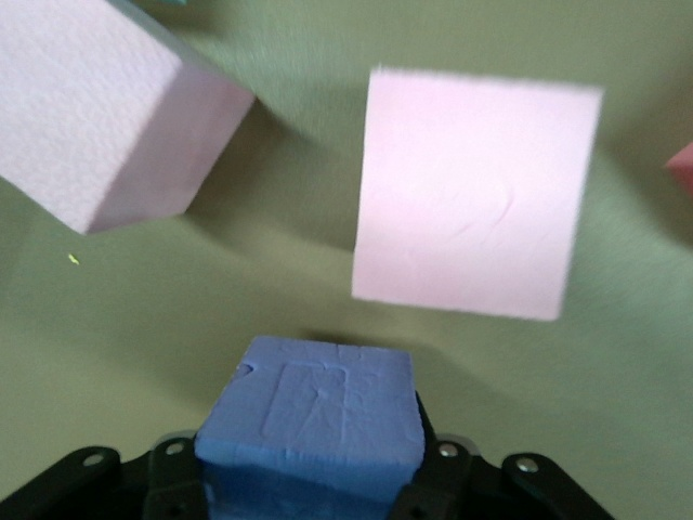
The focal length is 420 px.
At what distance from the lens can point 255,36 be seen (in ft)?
0.541

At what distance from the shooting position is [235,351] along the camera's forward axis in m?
0.196

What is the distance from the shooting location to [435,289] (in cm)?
12.1

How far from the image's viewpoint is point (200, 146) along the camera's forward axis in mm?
154

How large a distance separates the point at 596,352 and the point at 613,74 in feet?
0.372

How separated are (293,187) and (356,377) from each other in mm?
83

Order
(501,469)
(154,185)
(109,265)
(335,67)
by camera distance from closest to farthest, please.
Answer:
(501,469) → (154,185) → (335,67) → (109,265)

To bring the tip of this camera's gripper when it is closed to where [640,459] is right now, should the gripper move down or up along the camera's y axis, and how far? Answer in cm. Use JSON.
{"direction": "down", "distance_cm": 2.7}

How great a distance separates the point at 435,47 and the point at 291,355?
0.128 meters

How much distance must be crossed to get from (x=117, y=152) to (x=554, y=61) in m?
0.156

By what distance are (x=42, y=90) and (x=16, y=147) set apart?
0.060ft

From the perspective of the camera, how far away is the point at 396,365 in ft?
0.495

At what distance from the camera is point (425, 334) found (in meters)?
0.186

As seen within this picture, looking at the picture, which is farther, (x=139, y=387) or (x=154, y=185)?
(x=139, y=387)

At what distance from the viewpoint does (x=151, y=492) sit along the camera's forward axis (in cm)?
8.8

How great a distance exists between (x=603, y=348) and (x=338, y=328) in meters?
0.116

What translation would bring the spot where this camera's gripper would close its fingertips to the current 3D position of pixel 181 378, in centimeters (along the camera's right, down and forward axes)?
(-7.1, -0.7, 3.8)

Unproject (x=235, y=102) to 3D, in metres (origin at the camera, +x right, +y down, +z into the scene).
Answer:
(-0.042, -0.060, 0.155)

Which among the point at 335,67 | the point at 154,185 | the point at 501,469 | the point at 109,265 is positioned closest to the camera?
the point at 501,469

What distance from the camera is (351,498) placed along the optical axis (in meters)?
0.108

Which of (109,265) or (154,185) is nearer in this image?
(154,185)

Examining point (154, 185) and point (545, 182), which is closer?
point (545, 182)

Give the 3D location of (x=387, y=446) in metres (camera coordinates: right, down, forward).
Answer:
(0.010, 0.048, 0.110)

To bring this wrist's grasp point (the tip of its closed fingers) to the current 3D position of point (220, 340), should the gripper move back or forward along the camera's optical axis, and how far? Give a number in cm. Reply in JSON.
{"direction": "forward", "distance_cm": 3.1}

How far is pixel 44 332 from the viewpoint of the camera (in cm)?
20.3

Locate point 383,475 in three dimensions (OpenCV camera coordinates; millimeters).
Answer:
(9, 53, 105)

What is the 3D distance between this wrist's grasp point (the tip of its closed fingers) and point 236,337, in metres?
0.059
